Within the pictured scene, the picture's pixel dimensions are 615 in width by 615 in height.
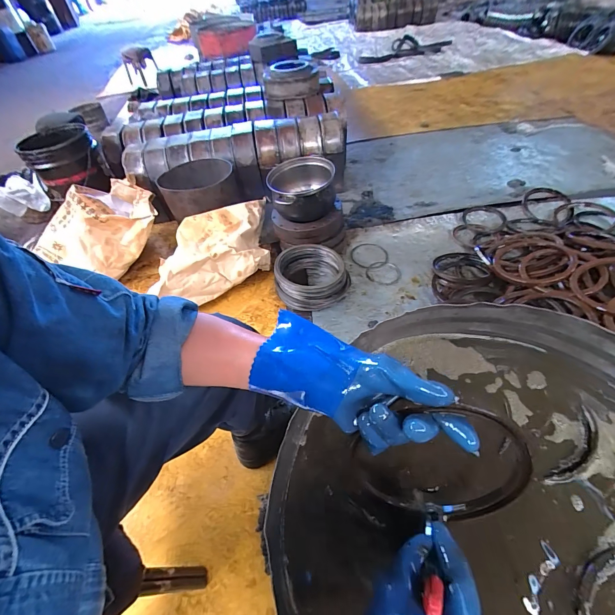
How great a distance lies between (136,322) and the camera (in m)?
0.313

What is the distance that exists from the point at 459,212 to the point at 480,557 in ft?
3.813

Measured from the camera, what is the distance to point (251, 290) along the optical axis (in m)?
1.099

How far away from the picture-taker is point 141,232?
1.176 m

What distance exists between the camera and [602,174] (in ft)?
4.863

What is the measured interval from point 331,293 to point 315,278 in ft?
0.517

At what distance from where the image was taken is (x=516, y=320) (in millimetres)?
511

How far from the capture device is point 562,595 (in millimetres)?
346

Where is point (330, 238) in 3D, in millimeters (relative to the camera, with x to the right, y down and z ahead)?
(75, -225, 1035)

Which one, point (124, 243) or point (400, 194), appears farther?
point (400, 194)

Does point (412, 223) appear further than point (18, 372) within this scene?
Yes

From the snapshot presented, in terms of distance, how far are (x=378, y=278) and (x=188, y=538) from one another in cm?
84.9

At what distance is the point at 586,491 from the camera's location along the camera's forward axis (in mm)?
406

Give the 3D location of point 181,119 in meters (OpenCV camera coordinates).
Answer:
(-0.669, -0.998, 1.676)

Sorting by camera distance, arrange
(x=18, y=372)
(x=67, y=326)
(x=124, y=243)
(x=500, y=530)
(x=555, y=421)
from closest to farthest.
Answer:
1. (x=18, y=372)
2. (x=67, y=326)
3. (x=500, y=530)
4. (x=555, y=421)
5. (x=124, y=243)

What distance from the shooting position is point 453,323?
1.787 feet

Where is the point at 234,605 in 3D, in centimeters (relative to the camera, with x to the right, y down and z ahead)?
(-13.5, 55.2, 58.7)

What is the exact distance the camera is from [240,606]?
0.585m

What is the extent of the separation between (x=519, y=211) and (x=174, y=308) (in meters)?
1.369

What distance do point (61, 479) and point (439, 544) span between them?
330 millimetres

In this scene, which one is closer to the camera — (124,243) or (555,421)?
(555,421)

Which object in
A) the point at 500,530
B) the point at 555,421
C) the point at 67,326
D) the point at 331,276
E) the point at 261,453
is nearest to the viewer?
the point at 67,326

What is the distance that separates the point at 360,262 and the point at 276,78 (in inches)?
48.70
